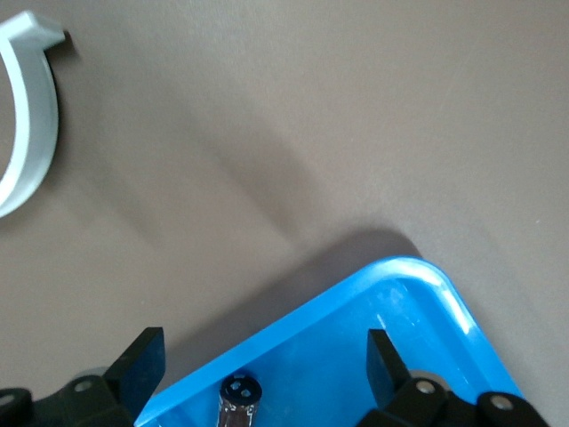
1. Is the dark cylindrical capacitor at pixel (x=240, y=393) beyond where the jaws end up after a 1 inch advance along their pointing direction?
yes
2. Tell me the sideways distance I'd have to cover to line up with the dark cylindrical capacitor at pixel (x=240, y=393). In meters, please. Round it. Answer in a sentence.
The sideways correction needed to align the end effector with the dark cylindrical capacitor at pixel (x=240, y=393) is 0.02 meters left.
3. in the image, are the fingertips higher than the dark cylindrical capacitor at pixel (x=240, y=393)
Yes.
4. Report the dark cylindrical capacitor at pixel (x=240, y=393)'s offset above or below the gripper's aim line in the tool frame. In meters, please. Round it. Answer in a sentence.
The up/down move of the end effector in its own frame that lines it up with the dark cylindrical capacitor at pixel (x=240, y=393) is 0.06 meters down.
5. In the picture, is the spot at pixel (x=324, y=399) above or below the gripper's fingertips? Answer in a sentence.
In the picture, the spot at pixel (x=324, y=399) is below the gripper's fingertips.
